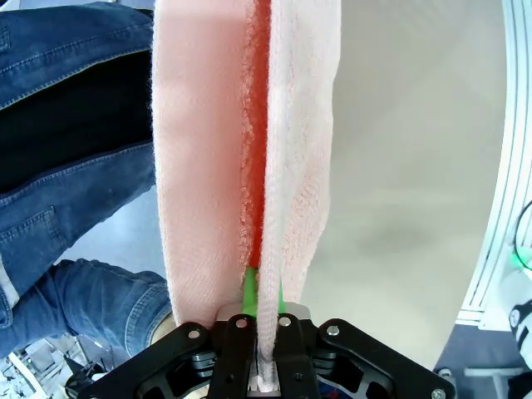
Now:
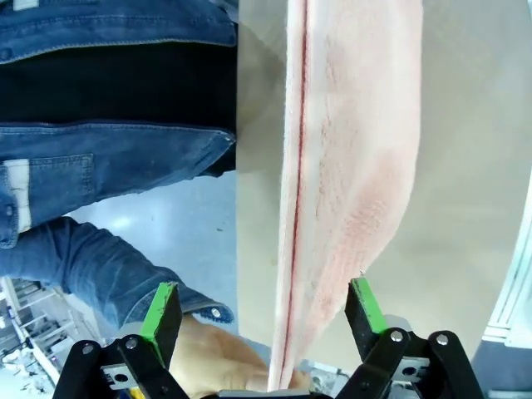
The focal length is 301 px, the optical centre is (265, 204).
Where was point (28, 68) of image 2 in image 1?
out of view
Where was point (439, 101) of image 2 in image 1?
[397, 68]
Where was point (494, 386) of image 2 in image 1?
[469, 364]
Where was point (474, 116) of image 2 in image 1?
[437, 84]
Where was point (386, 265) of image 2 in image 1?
[345, 249]
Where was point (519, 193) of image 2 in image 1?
[491, 167]
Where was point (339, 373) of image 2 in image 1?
hidden
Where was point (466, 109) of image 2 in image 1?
[429, 76]
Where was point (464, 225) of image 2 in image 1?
[429, 203]
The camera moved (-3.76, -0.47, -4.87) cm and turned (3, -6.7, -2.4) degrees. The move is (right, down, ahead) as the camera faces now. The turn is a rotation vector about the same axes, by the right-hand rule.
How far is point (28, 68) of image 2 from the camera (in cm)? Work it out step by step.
In image 1: out of view, so can't triangulate
Depth ≈ 26.4 cm
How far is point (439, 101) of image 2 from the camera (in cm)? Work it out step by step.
In image 1: (397, 68)
Lens distortion: too large to triangulate
Depth ≈ 43.7 cm
